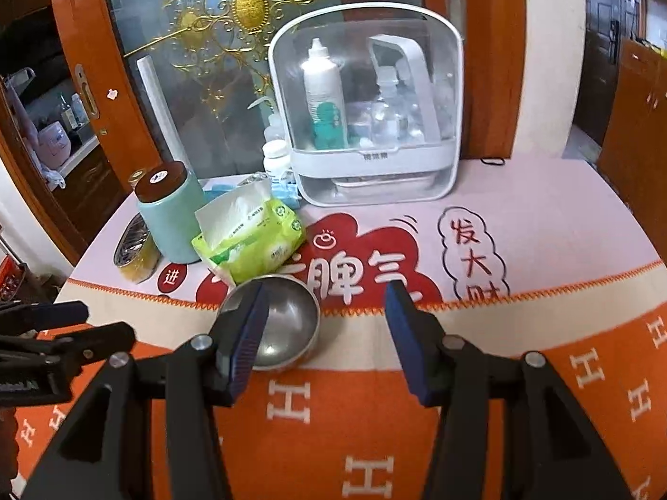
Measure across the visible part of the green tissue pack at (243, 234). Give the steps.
Real size ≈ 13.4 cm
Opposite edges: (204, 261), (287, 206)
Size in the image = √((287 - 204)² + (261 - 206)²) = 100 px
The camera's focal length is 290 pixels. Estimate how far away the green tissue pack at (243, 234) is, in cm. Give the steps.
Depth = focal length × real size / size in the image = 290 × 13.4 / 100 = 38.9 cm
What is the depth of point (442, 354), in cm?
7.5
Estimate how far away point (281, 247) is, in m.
0.372
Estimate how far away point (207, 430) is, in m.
0.048
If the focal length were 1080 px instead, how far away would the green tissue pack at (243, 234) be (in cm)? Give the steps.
Depth = focal length × real size / size in the image = 1080 × 13.4 / 100 = 144.7 cm
